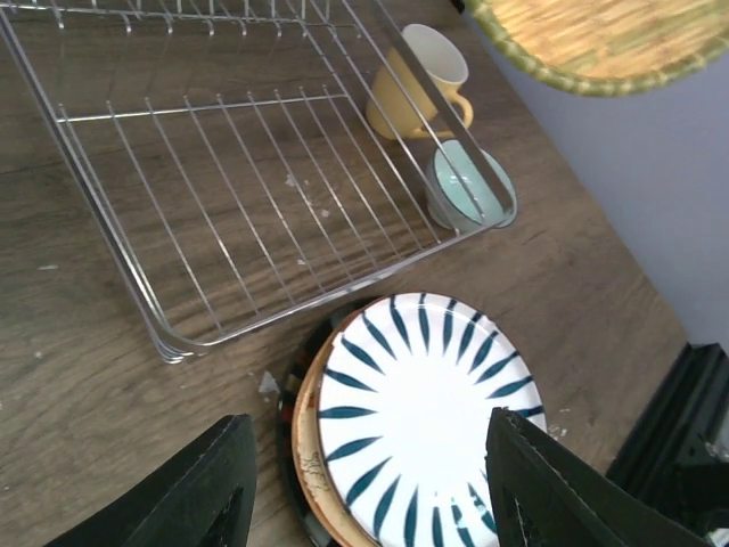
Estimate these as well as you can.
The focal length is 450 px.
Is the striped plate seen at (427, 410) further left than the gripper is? Nope
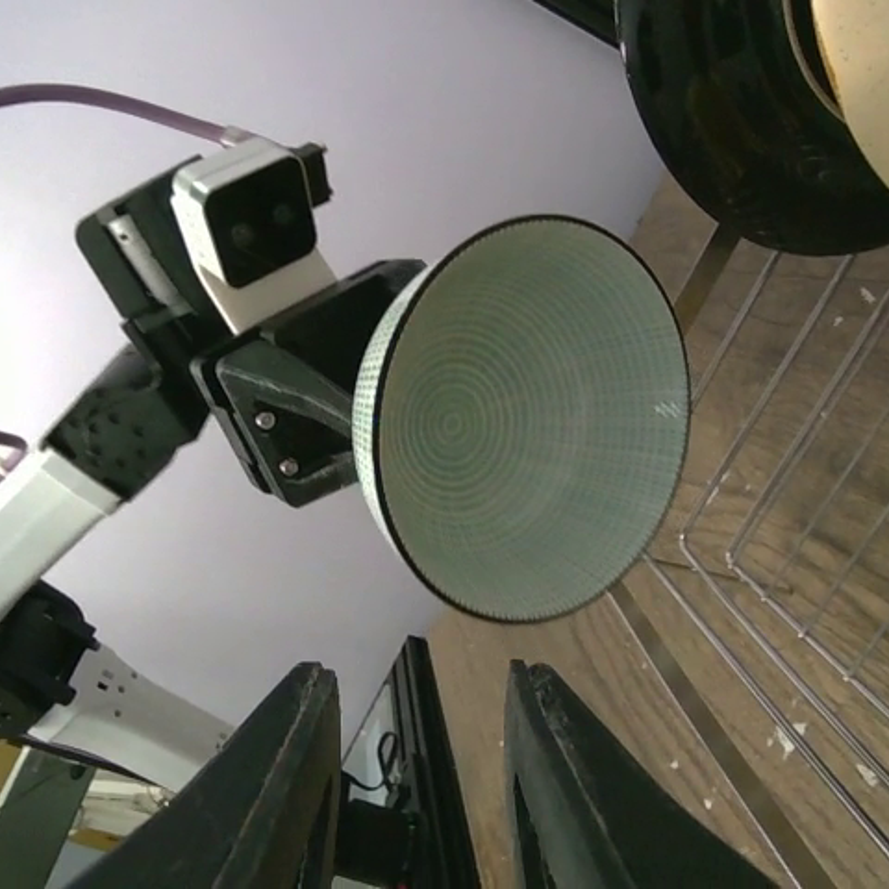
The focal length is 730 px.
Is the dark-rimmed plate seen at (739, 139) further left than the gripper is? Nope
